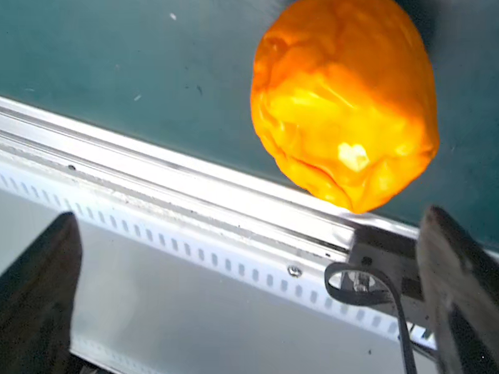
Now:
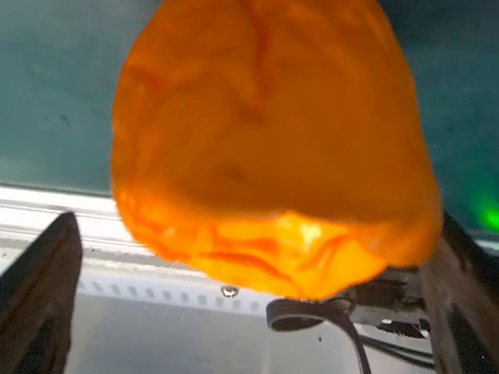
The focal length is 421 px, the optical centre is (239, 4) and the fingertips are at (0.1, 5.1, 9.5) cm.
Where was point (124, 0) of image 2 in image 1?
[257, 10]
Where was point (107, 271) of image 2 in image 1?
[199, 233]
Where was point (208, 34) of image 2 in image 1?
[312, 22]
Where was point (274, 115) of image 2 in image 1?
[343, 60]
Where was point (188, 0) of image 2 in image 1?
[302, 6]
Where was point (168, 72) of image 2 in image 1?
[290, 37]
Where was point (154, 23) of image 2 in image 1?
[282, 17]
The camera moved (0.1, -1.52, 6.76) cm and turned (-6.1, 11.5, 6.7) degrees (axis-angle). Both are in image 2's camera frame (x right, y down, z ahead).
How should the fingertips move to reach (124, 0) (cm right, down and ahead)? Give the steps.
Match in image 1: (257, 10)
Lens distortion: small
Corrected for the turn = (257, 10) rotated by (6.1, -11.5, -6.7) degrees = (170, -32)
Parallax in x = 170 - 124 = 46 px
Pixels from centre = 170 - 239 = -69 px
Depth = (focal length × move right - pixels from centre × move ahead) / parallax = (421 × 0.1 - (-69) × 6.76) / 46 = (42.1 - (-466.44)) / 46 = 508.54 / 46 = 11.1 cm
Right of the camera = (x - centre x) × depth / focal length = (124 - 239) × 11.1 / 421 = -3.0 cm
Down from the camera = (y - centre y) × depth / focal length = (0 - 4) × 11.1 / 421 = -0.1 cm
Offset = (right, down, depth) - fingertips = (-3.0, -0.1, 11.1) - (0.1, 5.1, 9.5) = (-3.1, -5.2, 1.6) cm
If I closed now, would that point be between the fingertips? no
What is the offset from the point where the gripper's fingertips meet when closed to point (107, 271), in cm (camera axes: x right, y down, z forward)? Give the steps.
Match in image 1: (199, 233)
Lens distortion: small
Corrected for the turn = (199, 233) rotated by (6.1, -11.5, -6.7) degrees = (140, 192)
Parallax in y = 192 - 271 = -79 px
Pixels from centre = 192 - 4 = 188 px
Depth = (focal length × move down - pixels from centre × move ahead) / parallax = (421 × (-1.52) - 188 × 6.76) / (-79) = (-639.92 - 1270.88) / (-79) = -1910.8 / (-79) = 24.2 cm
Right of the camera ≈ -7.6 cm
Down from the camera ≈ 14.3 cm
Offset = (right, down, depth) - fingertips = (-7.6, 14.3, 24.2) - (0.1, 5.1, 9.5) = (-7.7, 9.2, 14.7) cm
If I closed now, would that point be between the fingertips? no
